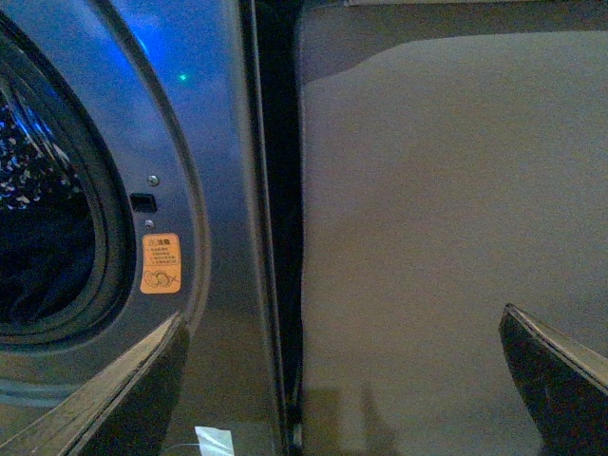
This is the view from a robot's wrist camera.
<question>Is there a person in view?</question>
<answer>No, nobody is visible.</answer>
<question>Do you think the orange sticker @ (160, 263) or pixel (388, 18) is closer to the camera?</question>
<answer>pixel (388, 18)</answer>
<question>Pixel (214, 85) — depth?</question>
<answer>21.3 cm</answer>
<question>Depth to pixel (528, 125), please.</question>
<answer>22.5 cm</answer>
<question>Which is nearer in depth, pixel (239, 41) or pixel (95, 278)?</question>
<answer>pixel (239, 41)</answer>
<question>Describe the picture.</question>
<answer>A dim view shows the front of a grey machine with a round door, likely a washing machine, on the left beside a plain grey panel, with gripper fingers at the lower edges.</answer>
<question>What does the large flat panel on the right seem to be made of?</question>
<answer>Smooth, painted metal</answer>
